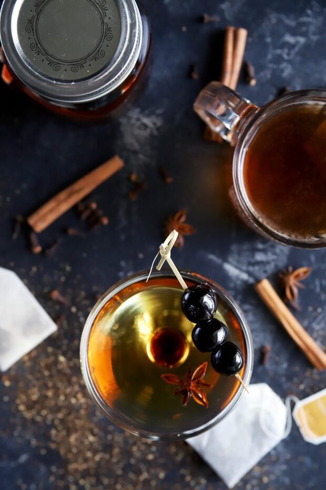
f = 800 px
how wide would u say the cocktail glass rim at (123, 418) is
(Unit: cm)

About 9.9 centimeters.

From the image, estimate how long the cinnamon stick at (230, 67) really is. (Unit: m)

Around 0.076 meters, longest side.

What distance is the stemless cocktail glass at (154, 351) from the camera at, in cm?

48.0 centimeters, roughly.

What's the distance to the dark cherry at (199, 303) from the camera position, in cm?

The camera is 42.6 centimeters from the dark cherry at (199, 303).

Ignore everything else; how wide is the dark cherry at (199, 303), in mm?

19 millimeters wide.

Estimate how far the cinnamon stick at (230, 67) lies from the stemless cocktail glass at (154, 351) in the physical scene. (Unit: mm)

It's about 194 millimeters.

